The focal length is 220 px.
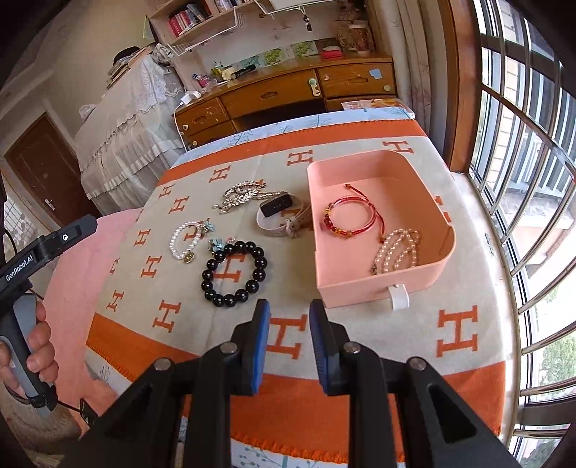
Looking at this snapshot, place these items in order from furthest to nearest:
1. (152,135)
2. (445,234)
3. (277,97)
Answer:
(152,135) → (277,97) → (445,234)

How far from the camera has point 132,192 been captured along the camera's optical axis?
54.43 inches

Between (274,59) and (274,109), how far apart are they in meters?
0.564

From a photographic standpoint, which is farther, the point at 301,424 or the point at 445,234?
the point at 445,234

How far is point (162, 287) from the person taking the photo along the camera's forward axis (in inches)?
11.62

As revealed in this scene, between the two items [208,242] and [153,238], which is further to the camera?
[153,238]

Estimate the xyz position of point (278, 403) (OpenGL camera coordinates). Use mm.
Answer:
(-9, -143, -166)

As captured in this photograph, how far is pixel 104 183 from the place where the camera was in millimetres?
1345

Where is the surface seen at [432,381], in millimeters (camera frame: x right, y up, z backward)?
(49, -45, -53)

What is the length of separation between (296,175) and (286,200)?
0.072 m

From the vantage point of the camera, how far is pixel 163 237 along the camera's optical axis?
1.215 feet

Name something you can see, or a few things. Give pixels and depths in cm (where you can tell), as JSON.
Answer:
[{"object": "window grille", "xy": [521, 179]}, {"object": "pearl strand", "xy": [396, 252]}, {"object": "white pearl bracelet", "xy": [176, 241]}, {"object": "small blue charm", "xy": [217, 246], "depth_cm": 29.4}, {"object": "pink tray", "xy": [381, 288], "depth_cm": 17.4}, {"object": "pale-strapped watch", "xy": [275, 207], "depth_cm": 29.6}]

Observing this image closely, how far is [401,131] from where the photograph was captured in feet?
1.114

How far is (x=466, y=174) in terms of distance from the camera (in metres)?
0.657

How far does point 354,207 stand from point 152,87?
1.447 meters

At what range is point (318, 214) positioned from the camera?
0.891 feet

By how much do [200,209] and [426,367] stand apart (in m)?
0.396

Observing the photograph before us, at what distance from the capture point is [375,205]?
25.7cm
